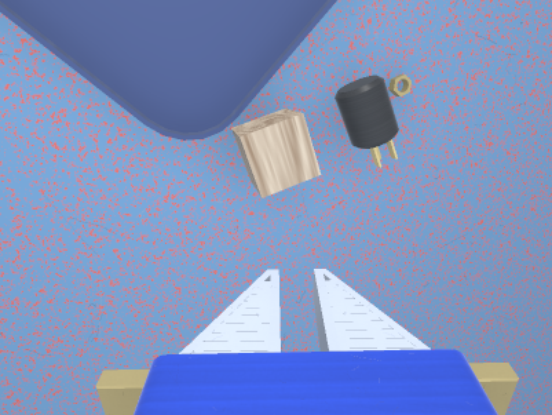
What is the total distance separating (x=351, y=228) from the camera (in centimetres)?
28.0

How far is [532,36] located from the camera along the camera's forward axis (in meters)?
0.26

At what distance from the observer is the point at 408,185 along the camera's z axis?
0.918 ft

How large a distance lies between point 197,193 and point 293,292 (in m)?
0.11

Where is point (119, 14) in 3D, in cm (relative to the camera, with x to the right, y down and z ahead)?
(-8.7, -10.7, 19.5)

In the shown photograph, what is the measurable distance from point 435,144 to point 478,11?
9.5 cm

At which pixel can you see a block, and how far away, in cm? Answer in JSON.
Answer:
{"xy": [277, 150], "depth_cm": 20.6}

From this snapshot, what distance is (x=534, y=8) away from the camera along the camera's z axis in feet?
0.84

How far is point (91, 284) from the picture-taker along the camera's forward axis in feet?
0.81

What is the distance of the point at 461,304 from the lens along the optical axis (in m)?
0.34

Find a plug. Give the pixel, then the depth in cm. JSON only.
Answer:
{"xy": [368, 115], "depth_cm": 21.9}

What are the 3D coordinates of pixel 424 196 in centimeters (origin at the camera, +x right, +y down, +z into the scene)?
(11.9, -0.9, 28.7)

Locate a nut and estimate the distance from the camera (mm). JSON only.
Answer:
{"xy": [405, 87], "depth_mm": 249}

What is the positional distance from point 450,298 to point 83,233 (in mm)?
306

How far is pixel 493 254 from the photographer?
12.81 inches

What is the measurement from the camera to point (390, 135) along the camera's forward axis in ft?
0.74
